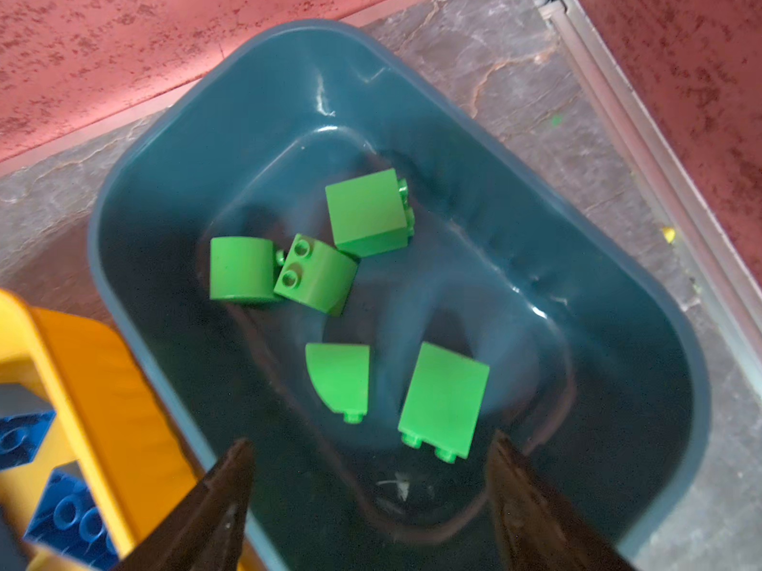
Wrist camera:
Suppose the picture is spun 180°: on which side of the green studded plastic brick at pixel column 440, row 411 does the green lego at pixel column 319, row 269 land, left or right?
1. right
2. left
=> 1
From the camera's viewpoint, should the green studded plastic brick at pixel column 440, row 411 be moved left or right to close the sideways gap to the green lego at pixel column 319, row 269?
1. right
2. left
=> 2
Ranked by vertical place in the image, with rank 1 nearest the top edge, which of the green studded plastic brick at pixel column 440, row 411 or the green lego at pixel column 319, row 269 has the higher-numbered rank?
1. the green lego
2. the green studded plastic brick
=> 2
Suppose the picture is drawn on a screen starting at its top row. Which shows up first, the green studded plastic brick at pixel column 440, row 411 or the green lego at pixel column 319, row 269?
1. the green studded plastic brick
2. the green lego
=> 2
